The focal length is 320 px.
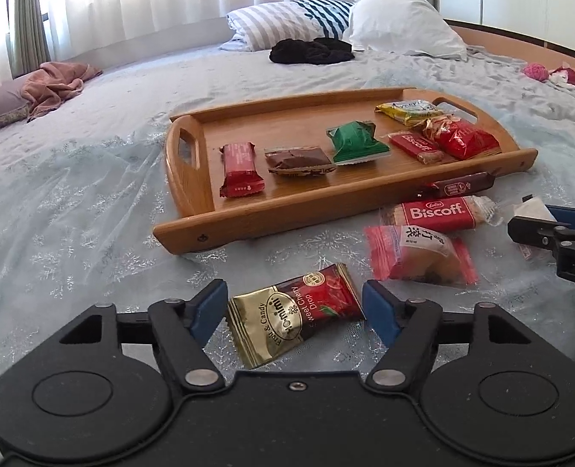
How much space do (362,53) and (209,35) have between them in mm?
956

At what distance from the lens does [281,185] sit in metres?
0.266

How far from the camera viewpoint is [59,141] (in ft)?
1.513

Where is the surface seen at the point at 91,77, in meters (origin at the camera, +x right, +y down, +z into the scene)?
(-0.956, -0.725, 1.185)

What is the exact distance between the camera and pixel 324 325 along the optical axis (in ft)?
0.524

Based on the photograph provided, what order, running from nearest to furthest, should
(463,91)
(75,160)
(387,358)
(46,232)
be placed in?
1. (387,358)
2. (46,232)
3. (75,160)
4. (463,91)

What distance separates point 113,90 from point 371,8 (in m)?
0.960

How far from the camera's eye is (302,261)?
0.202 m

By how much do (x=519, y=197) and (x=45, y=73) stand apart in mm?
1531

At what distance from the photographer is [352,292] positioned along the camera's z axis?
16.4 cm

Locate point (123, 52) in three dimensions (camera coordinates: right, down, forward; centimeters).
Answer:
(-87.7, -92.7, 131.1)

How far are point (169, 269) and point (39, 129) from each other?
2.363 feet

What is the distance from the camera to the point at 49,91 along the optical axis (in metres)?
0.768

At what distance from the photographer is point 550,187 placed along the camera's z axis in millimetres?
240

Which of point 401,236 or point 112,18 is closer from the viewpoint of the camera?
point 401,236

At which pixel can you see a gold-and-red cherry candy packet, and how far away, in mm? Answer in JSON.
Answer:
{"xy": [295, 319], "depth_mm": 150}

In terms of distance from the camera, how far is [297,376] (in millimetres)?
65

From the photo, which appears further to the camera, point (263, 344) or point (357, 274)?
point (357, 274)

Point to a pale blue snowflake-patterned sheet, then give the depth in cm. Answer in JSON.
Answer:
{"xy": [65, 212], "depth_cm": 26.3}

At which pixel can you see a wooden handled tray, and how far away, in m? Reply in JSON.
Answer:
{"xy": [197, 195], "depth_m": 0.237}
